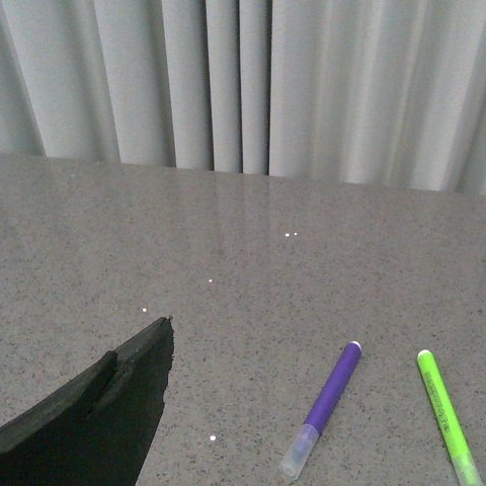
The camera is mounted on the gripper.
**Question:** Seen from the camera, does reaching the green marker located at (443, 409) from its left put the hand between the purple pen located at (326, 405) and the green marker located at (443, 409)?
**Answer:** yes

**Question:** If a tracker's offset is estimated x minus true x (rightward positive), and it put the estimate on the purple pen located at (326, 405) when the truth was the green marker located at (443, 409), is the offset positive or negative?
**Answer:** negative

